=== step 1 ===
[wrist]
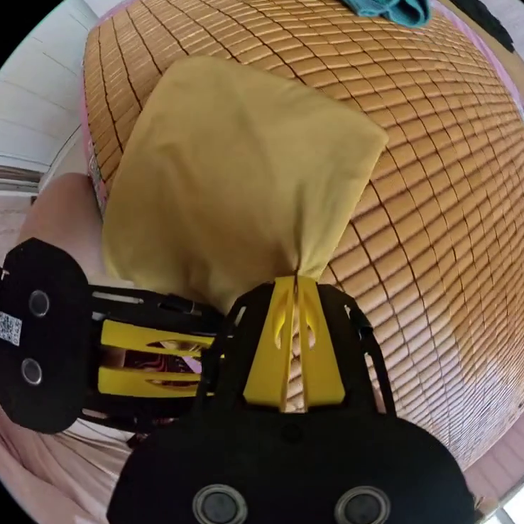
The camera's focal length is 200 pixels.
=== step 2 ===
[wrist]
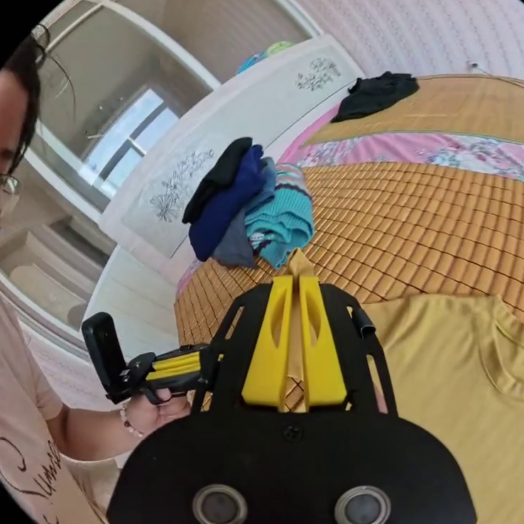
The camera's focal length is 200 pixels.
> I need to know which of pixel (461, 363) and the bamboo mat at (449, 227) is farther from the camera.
The bamboo mat at (449, 227)
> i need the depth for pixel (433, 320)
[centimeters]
~22.5 centimetres
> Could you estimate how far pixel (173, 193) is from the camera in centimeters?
~107.9 centimetres
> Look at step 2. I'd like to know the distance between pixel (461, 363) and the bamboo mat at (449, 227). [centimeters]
~26.0 centimetres
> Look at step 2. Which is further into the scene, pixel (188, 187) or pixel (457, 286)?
Pixel (188, 187)
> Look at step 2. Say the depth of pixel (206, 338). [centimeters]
~63.7 centimetres
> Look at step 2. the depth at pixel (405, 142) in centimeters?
~49.9 centimetres
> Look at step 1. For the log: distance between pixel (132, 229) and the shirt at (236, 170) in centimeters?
~8.5 centimetres
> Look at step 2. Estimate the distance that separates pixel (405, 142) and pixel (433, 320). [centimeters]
~61.9 centimetres
